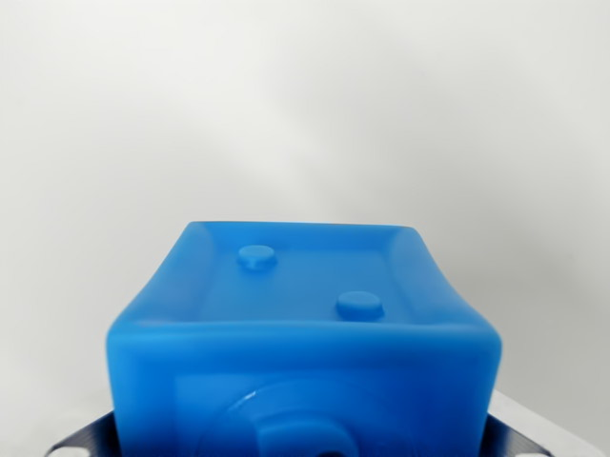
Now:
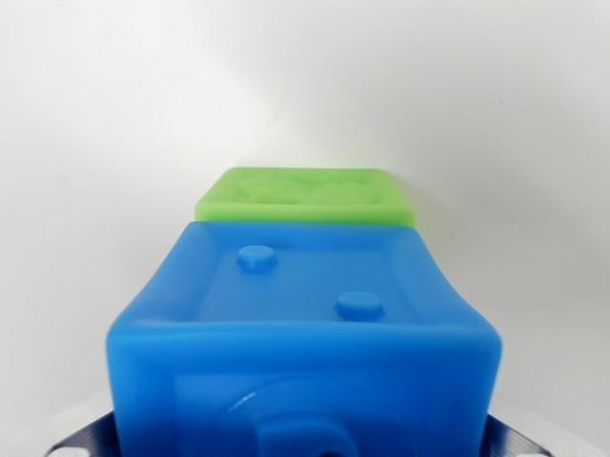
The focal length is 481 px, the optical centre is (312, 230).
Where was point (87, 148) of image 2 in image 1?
out of view
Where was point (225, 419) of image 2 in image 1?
moved
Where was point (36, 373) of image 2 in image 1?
out of view
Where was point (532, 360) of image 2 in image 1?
out of view
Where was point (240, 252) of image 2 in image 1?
moved
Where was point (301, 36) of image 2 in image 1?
out of view
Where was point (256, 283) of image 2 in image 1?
moved
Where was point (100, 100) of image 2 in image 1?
out of view
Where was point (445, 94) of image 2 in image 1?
out of view
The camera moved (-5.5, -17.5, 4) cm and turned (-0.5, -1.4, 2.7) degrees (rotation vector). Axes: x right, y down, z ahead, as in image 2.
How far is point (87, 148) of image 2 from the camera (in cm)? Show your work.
In image 1: out of view, so can't triangulate
Estimated depth ≈ 16.2 cm
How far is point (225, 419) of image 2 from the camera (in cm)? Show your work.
In image 1: it moved, so can't triangulate
Estimated depth ≈ 7.2 cm
